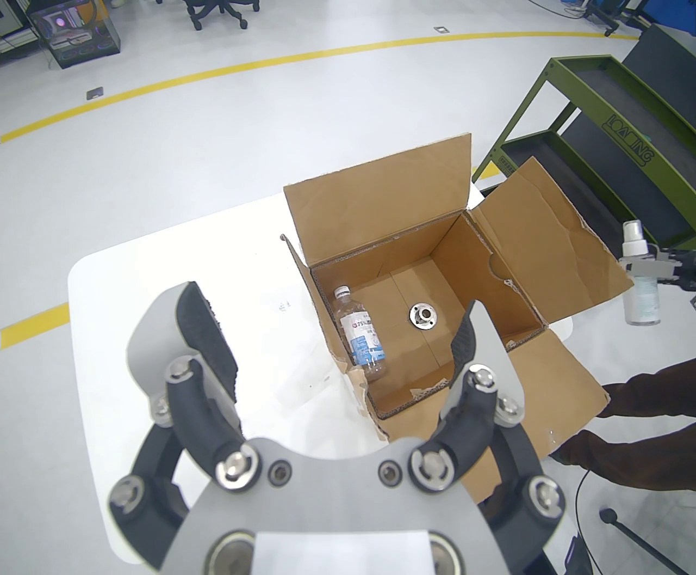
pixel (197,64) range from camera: 175 cm.
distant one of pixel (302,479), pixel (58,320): Pixel (58,320).
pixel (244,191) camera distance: 137 cm.
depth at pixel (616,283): 34 cm.
